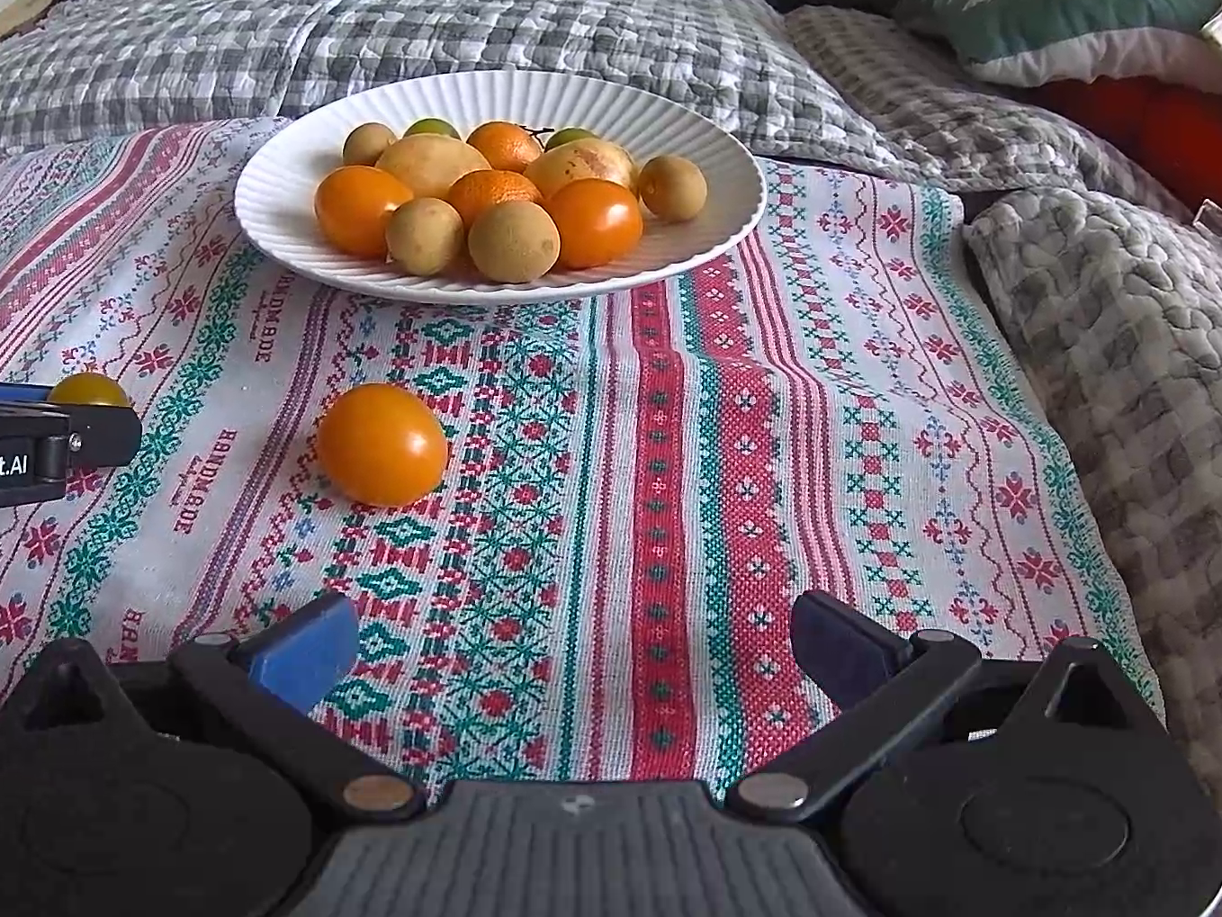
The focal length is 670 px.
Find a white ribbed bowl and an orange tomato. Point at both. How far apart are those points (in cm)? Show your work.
White ribbed bowl: pixel (276, 184), depth ≈ 24.3 cm
Orange tomato: pixel (381, 445), depth ≈ 16.9 cm
Gap across the image ≈ 12.9 cm
Depth gap = 24.3 - 16.9 = 7.4 cm
Total distance = √(gap across the image² + depth gap²) = √(12.9² + 7.4²) = 14.9 cm
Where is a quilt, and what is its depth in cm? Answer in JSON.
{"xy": [732, 436], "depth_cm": 20.3}
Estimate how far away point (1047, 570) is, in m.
0.173
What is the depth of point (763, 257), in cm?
27.8
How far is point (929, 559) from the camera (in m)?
0.179
